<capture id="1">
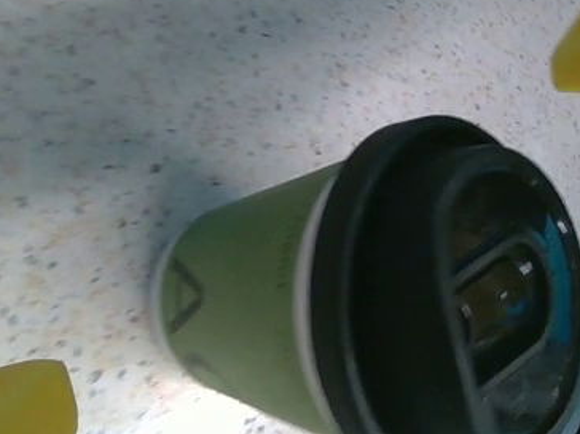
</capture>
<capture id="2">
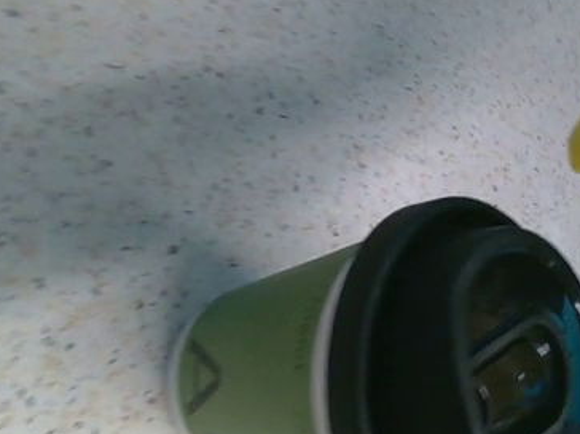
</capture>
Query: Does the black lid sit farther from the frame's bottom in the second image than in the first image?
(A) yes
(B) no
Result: B
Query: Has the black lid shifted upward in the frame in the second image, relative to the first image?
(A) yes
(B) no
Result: B
